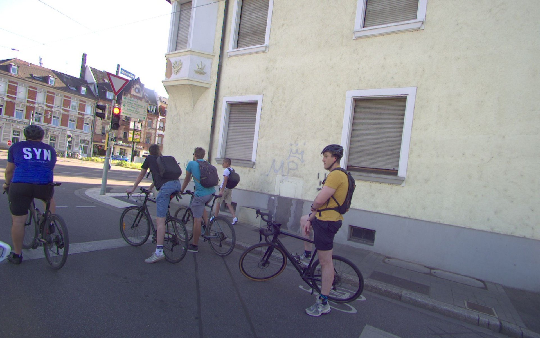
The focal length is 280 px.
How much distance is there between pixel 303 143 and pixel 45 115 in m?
57.5

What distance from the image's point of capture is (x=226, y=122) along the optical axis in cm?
886

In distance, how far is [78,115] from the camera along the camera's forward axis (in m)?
52.1

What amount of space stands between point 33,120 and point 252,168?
55563 mm

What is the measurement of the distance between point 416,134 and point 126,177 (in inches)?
760

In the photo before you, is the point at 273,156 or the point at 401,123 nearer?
the point at 401,123

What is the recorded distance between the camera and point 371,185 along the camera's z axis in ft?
21.1

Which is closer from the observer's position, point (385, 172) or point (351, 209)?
point (351, 209)

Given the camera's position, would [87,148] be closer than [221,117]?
No

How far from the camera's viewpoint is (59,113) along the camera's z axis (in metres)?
49.6

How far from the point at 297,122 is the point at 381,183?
2628 mm

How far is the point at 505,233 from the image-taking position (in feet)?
16.9

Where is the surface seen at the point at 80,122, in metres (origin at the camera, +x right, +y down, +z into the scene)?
(-36.09, -9.89, 52.45)

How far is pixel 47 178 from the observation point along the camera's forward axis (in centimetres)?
357

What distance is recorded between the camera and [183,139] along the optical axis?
982cm

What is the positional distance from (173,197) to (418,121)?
5207 mm

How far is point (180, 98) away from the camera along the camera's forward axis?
9.78 m

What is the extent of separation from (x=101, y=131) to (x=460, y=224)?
2508 inches

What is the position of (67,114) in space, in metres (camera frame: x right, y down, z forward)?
(-37.09, -10.93, 50.64)

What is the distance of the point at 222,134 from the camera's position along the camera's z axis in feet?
29.1

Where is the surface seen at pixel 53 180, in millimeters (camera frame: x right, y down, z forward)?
(-2875, 52, 3669)

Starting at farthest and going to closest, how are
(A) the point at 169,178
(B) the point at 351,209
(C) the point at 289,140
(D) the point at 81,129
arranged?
1. (D) the point at 81,129
2. (C) the point at 289,140
3. (A) the point at 169,178
4. (B) the point at 351,209

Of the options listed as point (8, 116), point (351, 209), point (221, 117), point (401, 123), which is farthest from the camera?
point (8, 116)
